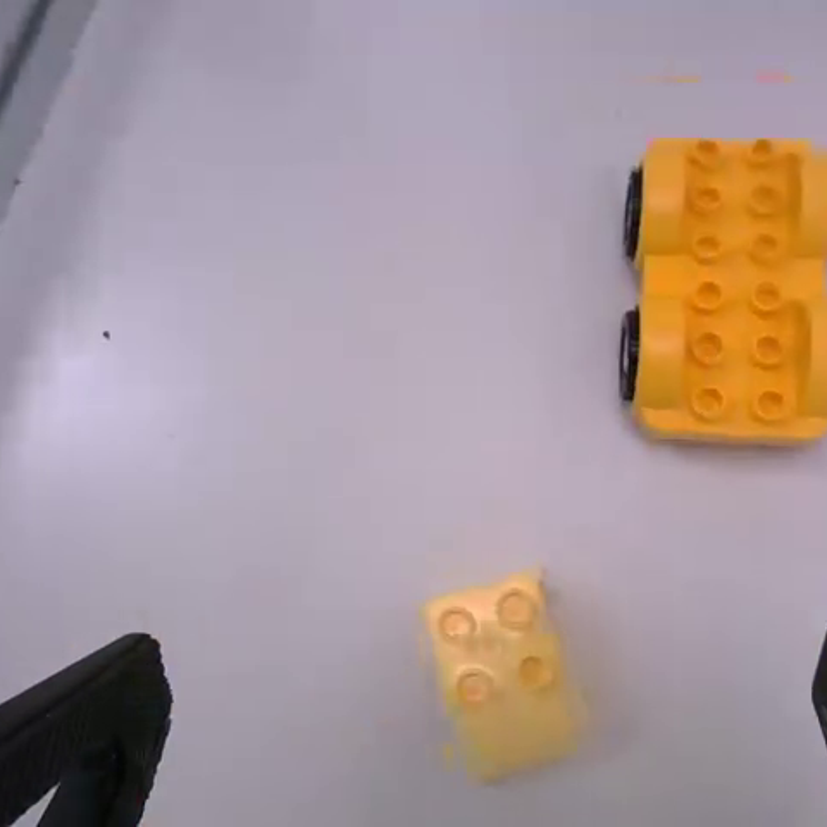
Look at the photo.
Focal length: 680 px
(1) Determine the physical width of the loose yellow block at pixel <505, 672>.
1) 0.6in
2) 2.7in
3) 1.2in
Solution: 3)
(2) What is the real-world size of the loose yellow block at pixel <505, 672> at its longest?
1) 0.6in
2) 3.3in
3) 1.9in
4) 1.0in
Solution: 3)
